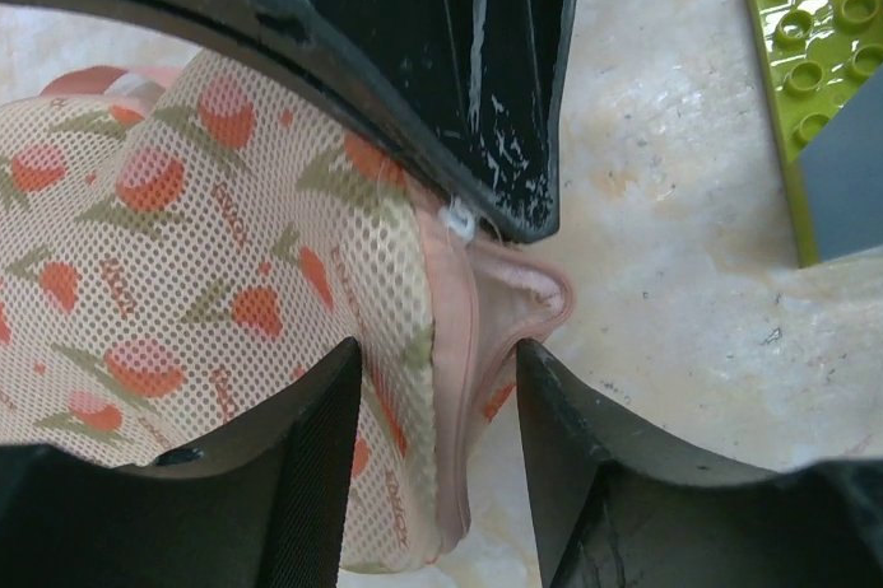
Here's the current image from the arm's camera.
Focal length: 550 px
Q1. If the bag at [173, 234] were shoved to the right across the picture, would it head toward the edge or the middle?
A1. The middle

Q2. If a grasp were aimed at the exact centre of this view, on which side of the bag at [173, 234] would the gripper close, right or left?
A2. Right

Q3. If this image were split down the middle into two tiles, which tile would lack the peach-pink strap at [98, 75], right or left?
A3. Right

